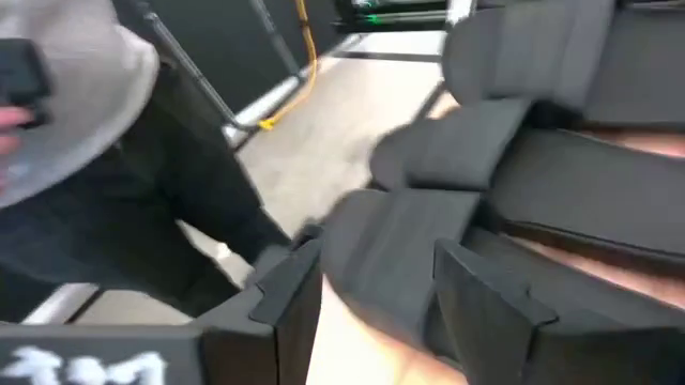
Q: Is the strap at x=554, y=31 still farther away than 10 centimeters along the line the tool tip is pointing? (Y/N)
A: Y
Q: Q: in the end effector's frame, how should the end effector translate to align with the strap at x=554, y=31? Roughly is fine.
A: right by 16 centimeters, up by 8 centimeters
